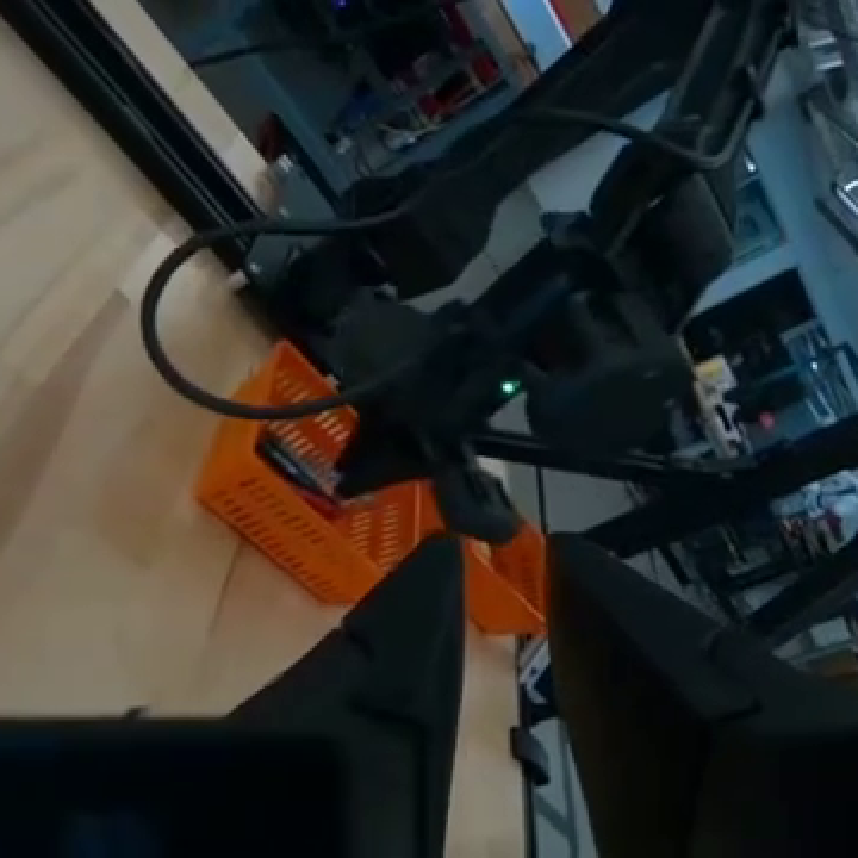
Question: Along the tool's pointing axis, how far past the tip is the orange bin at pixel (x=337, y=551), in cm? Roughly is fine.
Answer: 32cm forward.

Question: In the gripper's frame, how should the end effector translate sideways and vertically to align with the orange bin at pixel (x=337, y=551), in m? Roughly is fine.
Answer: You'd move 0.07m left and 0.17m down.

